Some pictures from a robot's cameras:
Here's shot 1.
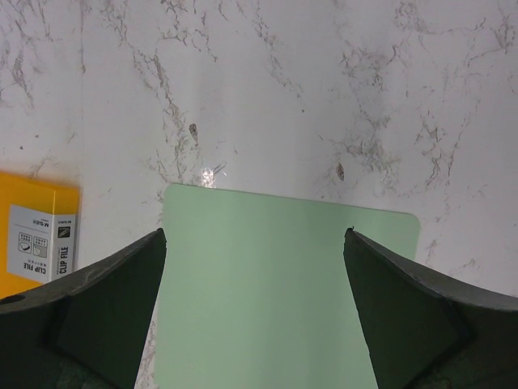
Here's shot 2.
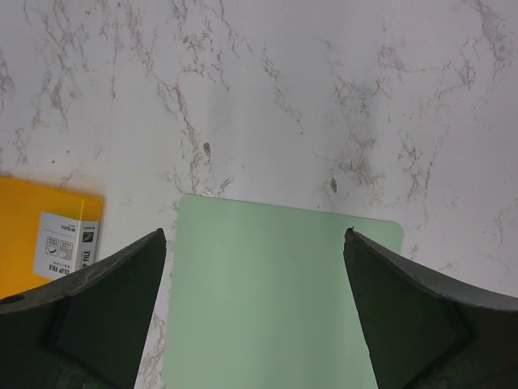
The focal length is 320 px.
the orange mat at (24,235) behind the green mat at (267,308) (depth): 0.053 m
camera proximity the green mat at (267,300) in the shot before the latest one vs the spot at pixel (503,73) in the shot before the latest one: the spot at pixel (503,73) in the shot before the latest one
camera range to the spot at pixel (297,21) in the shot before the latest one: 0.245 m
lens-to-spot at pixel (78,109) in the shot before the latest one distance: 0.294 m
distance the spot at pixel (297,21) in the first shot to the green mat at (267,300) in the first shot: 0.232 m
